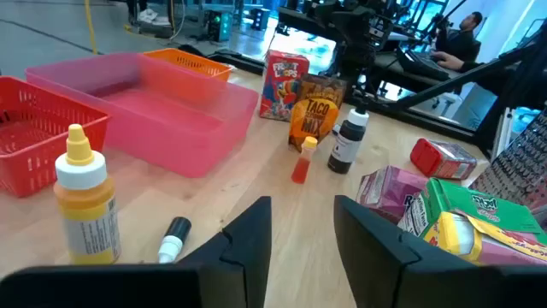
Is the red basket @ (38,112) a place that the yellow-capped bottle @ (84,185) reaches by moving closer to the camera or farther from the camera? farther
Would a 0.02m gap between the fingers be too small for the dark bottle @ (352,129)? (Y/N) Y
Which way across the photo must the yellow-capped bottle @ (84,185) be dragged so that it reaches the taco mix packet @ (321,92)? Answer right or left. right
Which way, left or right, should the red basket @ (38,112) be dragged across the image to reach the dark bottle @ (352,129)? right
Up or down in the image: which way must the red basket @ (38,112) move to reach the yellow-capped bottle @ (84,185)? down
So to get the dark bottle @ (352,129) to the yellow-capped bottle @ (84,185), are we moving it closer to the camera or farther from the camera? closer
For the yellow-capped bottle @ (84,185) to reach the taco mix packet, which depth direction relative to the camera is needed: farther or closer? farther
